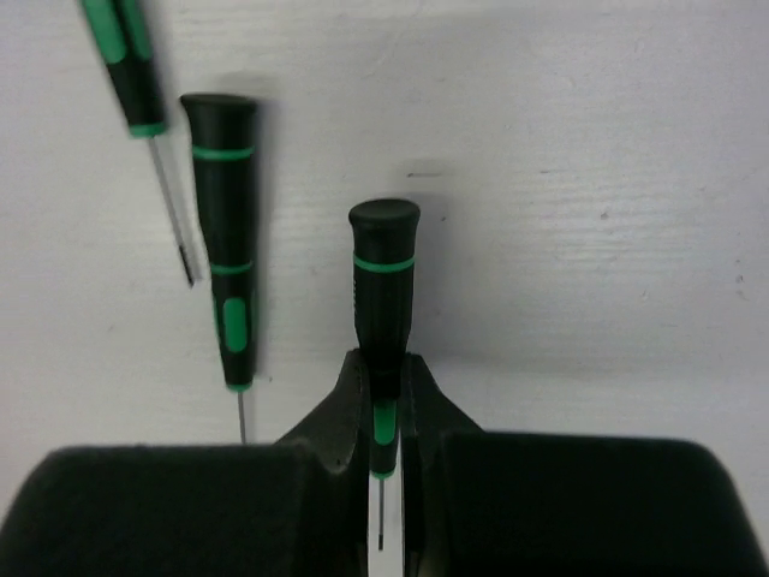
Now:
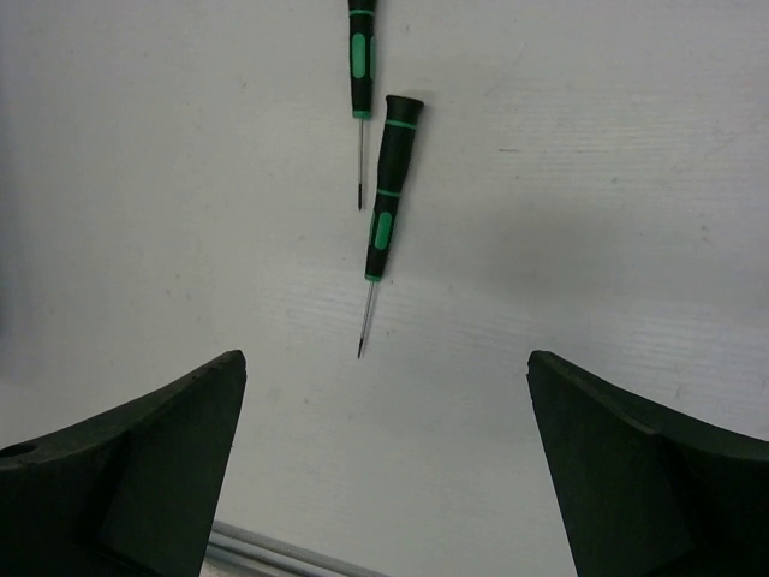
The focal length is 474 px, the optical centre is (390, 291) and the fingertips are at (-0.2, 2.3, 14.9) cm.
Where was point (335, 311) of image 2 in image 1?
[192, 437]
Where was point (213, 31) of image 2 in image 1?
out of view
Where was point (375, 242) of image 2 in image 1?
[227, 342]
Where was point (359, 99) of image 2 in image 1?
[136, 105]
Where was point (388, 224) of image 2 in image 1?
[242, 314]
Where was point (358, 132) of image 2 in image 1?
[151, 161]
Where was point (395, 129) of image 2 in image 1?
[213, 166]
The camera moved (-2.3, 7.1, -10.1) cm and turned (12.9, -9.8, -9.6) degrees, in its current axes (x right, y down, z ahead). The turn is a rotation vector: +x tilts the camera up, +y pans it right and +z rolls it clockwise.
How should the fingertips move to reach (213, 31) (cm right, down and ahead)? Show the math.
Same point in image 1: out of view, so can't triangulate
Depth by eye: about 27.5 cm
Right of the camera: about -10.4 cm
Down from the camera: about -15.3 cm
Offset = (right, down, depth) - fingertips = (-10.4, -15.3, 27.5) - (-0.2, 2.3, 14.9) = (-10.2, -17.6, 12.6) cm
Between the fingers? no
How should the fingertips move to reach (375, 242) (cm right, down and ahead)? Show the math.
Same point in image 1: (227, 342)
Lens distortion: small
Corrected for the turn = (227, 342) rotated by (-12.9, 9.8, 9.6) degrees = (293, 428)
Shift in y = 428 - 242 = 186 px
Pixels from centre = 428 - 291 = 137 px
Depth = (focal length * move down - pixels from centre * move ahead) / shift = (474 * 7.1 - 137 * (-10.1)) / 186 = (3365.4 - (-1383.7)) / 186 = 4749.1 / 186 = 25.5 cm
Right of the camera = (x - centre x) * depth / focal length = (375 - 390) * 25.5 / 474 = -0.8 cm
Down from the camera = (y - centre y) * depth / focal length = (242 - 291) * 25.5 / 474 = -2.6 cm
Offset = (right, down, depth) - fingertips = (-0.8, -2.6, 25.5) - (-0.2, 2.3, 14.9) = (-0.6, -4.9, 10.6) cm
Between the fingers? no
